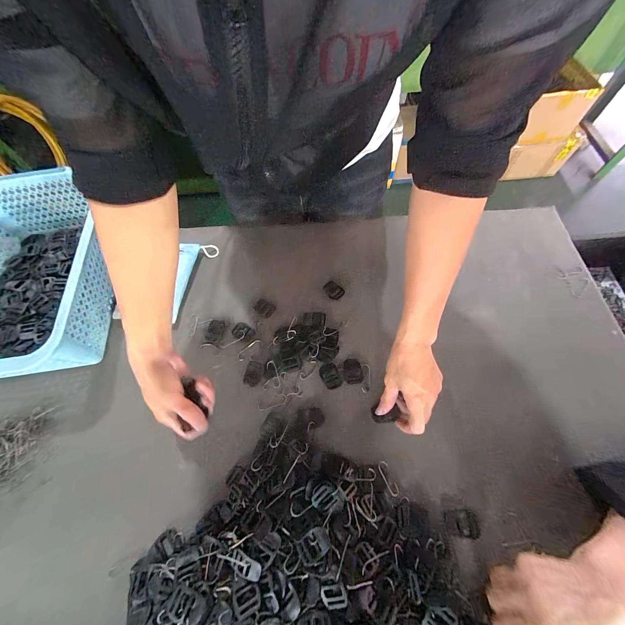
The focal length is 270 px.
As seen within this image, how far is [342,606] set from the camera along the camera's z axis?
0.955ft

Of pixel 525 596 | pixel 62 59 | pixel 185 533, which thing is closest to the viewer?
pixel 62 59

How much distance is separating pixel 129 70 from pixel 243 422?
38.9cm

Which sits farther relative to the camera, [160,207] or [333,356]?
[333,356]

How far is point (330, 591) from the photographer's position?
11.85 inches

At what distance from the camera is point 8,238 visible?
56.4cm

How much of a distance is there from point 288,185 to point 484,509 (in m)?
0.500

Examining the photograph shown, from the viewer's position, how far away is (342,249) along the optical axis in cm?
51.5

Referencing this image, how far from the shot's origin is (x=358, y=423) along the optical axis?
0.390 m

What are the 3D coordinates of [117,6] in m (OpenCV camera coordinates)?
(-0.107, -0.168, 0.149)

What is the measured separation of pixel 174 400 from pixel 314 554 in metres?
0.242

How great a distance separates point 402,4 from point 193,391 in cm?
39.4

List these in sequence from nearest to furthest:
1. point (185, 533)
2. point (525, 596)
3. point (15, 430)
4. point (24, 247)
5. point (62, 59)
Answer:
point (62, 59), point (525, 596), point (185, 533), point (15, 430), point (24, 247)

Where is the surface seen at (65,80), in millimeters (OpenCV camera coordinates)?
(-162, -152, 177)

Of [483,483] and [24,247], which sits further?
[24,247]

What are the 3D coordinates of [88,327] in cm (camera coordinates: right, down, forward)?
(-35.2, 2.4, 42.5)

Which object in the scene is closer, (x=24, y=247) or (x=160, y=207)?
(x=160, y=207)

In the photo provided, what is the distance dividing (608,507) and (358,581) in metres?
0.309

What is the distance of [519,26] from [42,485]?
27.97 inches

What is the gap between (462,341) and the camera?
1.397 feet

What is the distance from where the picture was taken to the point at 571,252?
486mm

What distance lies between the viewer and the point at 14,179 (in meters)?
0.513

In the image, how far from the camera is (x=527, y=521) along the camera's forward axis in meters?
0.327
